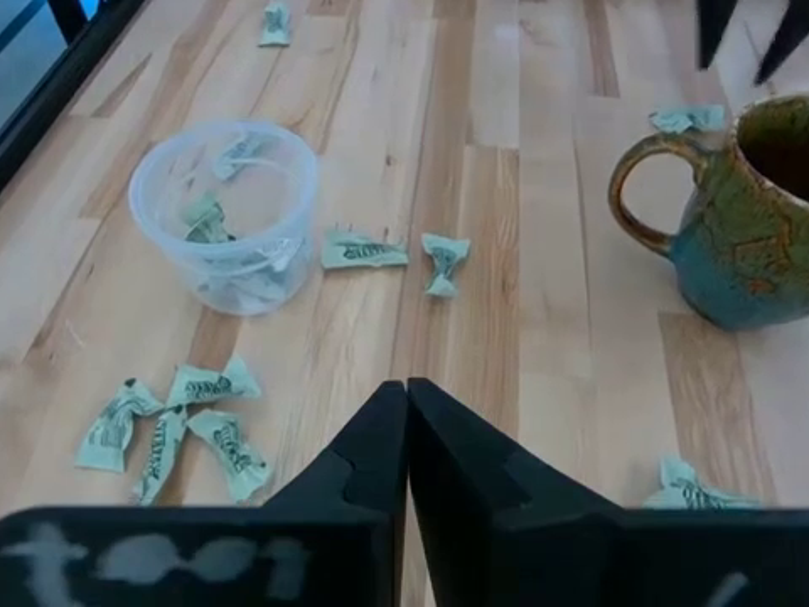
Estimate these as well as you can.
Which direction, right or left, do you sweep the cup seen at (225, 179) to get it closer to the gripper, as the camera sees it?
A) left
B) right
B)
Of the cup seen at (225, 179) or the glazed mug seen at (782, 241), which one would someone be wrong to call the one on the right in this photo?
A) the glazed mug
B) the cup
B)
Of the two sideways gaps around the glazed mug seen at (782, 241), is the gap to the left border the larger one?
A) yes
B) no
A)
